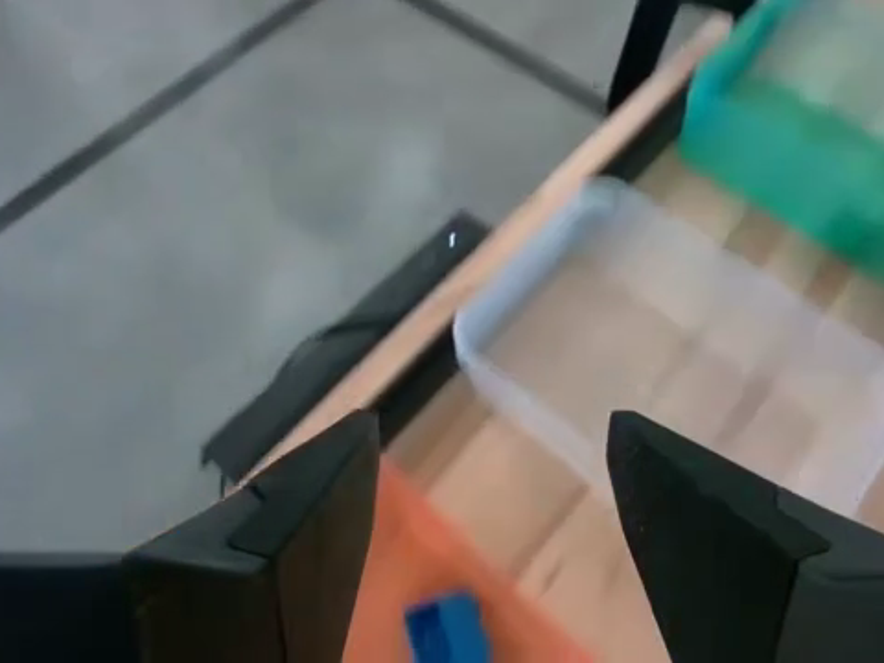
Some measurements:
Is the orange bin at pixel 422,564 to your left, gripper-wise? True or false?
true
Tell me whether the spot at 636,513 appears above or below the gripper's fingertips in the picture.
below
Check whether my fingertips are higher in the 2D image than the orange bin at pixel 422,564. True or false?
true
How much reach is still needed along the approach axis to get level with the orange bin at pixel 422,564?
14.6 cm
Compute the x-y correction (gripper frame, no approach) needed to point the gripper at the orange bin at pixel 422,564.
left by 2.4 cm and down by 15.5 cm
